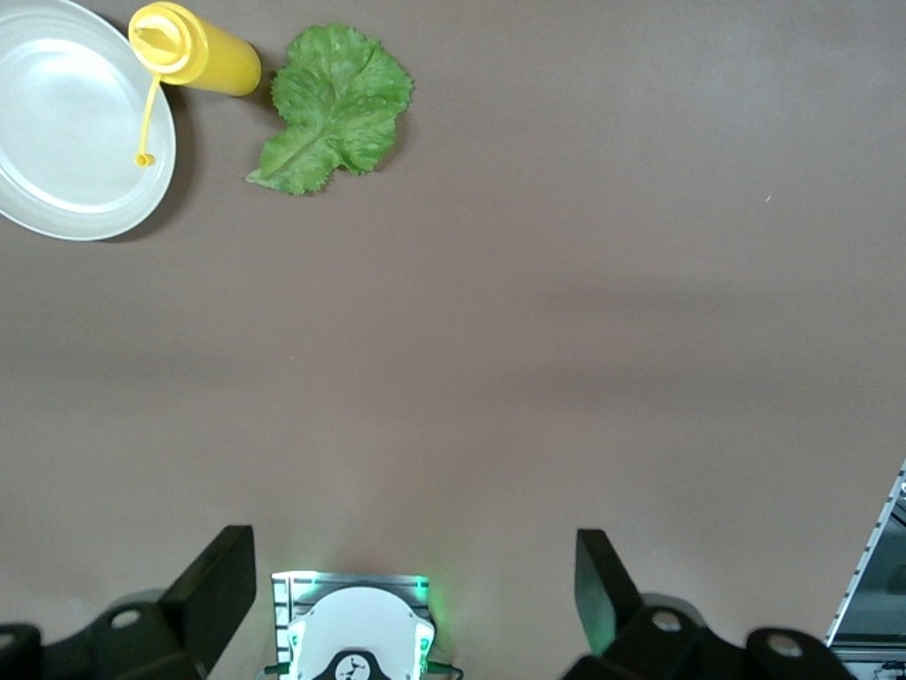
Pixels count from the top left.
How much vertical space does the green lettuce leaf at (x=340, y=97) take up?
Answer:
21 millimetres
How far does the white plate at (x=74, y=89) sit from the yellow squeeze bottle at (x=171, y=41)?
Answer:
213 millimetres
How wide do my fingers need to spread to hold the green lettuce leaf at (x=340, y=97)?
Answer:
108 millimetres
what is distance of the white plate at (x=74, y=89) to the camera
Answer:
476 millimetres
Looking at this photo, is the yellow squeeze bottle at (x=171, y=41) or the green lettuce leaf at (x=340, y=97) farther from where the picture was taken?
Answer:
the green lettuce leaf
